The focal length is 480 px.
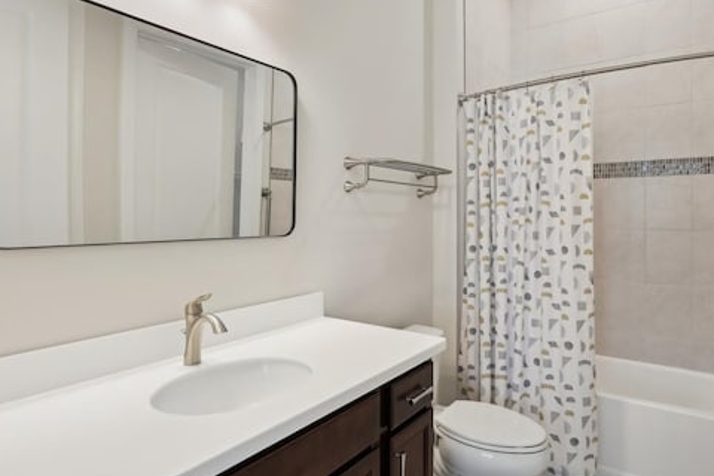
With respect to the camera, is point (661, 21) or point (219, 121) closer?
point (219, 121)

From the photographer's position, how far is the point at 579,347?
2.15 metres

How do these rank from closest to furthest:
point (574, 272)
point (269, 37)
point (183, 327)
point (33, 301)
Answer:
point (33, 301)
point (183, 327)
point (269, 37)
point (574, 272)

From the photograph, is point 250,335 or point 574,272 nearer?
point 250,335

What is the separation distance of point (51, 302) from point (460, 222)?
1.89m

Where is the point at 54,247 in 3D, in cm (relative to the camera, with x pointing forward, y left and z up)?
(115, 71, -2)

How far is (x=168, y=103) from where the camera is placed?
4.48 ft

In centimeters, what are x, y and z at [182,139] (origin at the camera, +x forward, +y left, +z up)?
(140, 51, 29)

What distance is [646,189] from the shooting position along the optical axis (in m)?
2.69

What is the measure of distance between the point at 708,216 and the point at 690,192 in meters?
0.15

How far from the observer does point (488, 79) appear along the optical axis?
2.84 meters

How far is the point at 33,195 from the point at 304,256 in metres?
0.89

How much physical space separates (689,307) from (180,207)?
263 centimetres

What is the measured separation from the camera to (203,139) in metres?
1.46

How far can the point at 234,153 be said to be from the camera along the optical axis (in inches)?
60.8

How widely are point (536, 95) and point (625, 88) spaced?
918 millimetres

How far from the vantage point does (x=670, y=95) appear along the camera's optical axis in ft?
8.55

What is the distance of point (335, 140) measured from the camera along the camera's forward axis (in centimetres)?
193

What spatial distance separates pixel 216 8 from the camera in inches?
57.1

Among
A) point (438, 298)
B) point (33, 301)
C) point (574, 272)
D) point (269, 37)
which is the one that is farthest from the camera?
point (438, 298)

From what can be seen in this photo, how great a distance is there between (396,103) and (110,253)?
1.51 m

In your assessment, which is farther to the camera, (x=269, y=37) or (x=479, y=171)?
(x=479, y=171)

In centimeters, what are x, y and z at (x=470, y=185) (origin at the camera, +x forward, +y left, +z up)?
(243, -58, 27)
